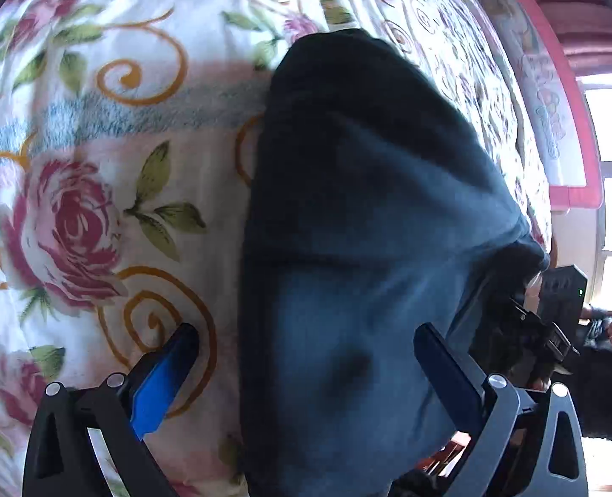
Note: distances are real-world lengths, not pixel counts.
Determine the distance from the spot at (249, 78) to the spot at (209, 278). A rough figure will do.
Roughly 9 cm
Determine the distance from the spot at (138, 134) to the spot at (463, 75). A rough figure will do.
Roughly 42 cm
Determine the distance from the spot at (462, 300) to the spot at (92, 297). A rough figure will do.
Roughly 22 cm
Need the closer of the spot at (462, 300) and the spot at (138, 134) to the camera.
The spot at (138, 134)
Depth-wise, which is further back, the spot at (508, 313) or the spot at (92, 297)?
The spot at (508, 313)
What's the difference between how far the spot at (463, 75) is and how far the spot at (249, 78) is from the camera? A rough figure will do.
Roughly 18 cm
